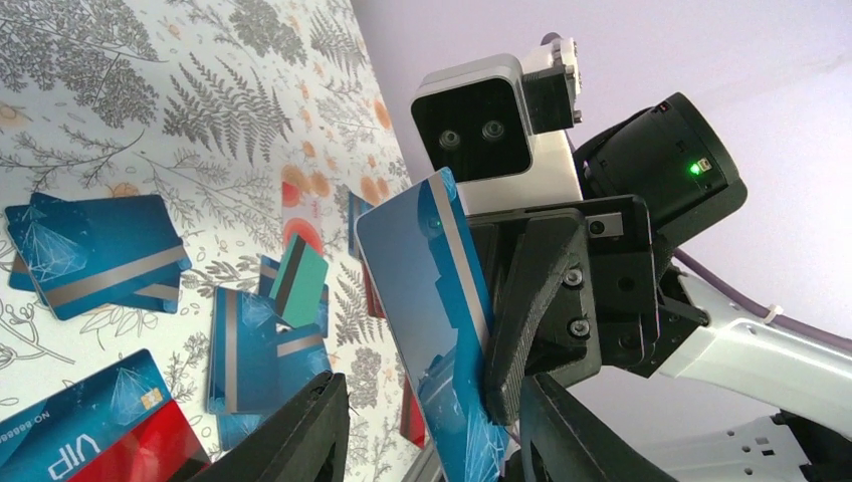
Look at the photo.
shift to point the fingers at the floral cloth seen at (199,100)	190mm left, then 26mm up
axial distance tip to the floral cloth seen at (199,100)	288mm
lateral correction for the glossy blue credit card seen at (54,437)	left
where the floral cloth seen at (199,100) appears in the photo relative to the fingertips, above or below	above
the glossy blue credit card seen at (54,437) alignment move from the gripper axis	179mm left, then 99mm down
